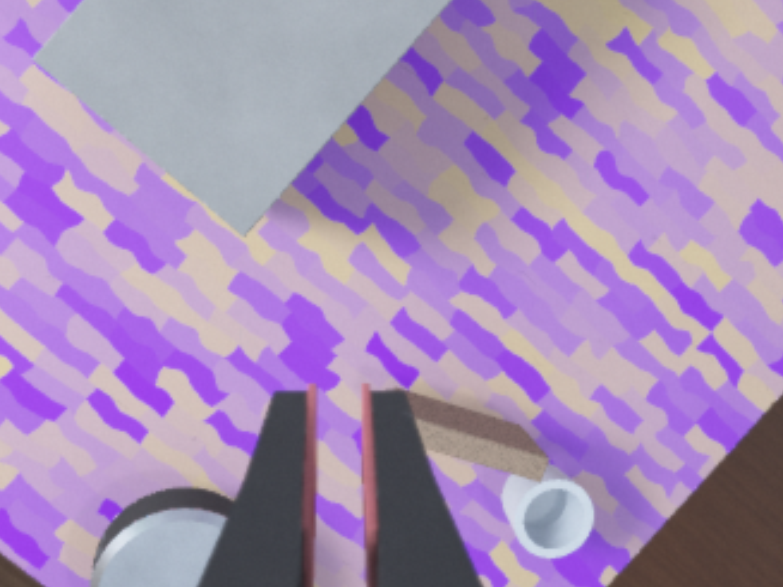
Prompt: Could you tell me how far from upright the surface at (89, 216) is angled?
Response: 90 degrees

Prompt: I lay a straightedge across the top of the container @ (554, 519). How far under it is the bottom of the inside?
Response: 0.02 meters

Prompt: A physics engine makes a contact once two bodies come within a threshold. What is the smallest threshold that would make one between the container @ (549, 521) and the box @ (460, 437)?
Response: 0.01 meters

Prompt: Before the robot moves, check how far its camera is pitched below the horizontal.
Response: 73 degrees

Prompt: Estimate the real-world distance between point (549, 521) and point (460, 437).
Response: 0.09 meters

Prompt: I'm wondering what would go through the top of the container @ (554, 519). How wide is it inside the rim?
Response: 0.03 meters

